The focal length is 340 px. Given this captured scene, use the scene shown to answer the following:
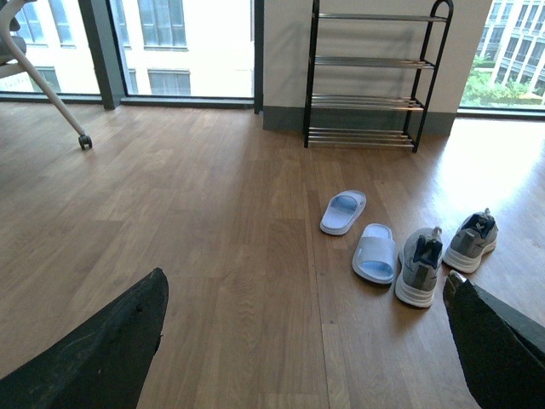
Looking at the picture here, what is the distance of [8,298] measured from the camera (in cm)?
73.6

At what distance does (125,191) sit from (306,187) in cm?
62.0

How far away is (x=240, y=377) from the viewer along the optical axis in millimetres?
595

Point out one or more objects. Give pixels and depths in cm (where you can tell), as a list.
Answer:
- wooden floor [214, 239]: 92.1 cm
- shoe rack [366, 102]
- white chair leg [51, 95]
- pale blue slide [375, 252]: 83.6 cm

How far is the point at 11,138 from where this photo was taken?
1.546 meters

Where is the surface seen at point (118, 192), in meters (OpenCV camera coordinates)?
(-0.516, -0.054, 1.138)

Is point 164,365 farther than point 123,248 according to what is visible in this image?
No

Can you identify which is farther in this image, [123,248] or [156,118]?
[156,118]

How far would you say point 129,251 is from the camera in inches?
34.51

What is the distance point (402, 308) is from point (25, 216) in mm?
1080

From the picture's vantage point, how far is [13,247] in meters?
0.889

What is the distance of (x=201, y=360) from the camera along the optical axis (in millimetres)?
621

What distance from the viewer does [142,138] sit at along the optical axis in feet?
5.144

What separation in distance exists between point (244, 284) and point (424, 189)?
0.747 meters

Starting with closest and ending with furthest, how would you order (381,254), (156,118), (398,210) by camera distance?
(381,254) → (398,210) → (156,118)

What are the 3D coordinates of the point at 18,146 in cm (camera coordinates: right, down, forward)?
(-110.4, -27.0, 146.1)

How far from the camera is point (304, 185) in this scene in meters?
1.194

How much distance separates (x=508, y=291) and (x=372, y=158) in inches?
29.33
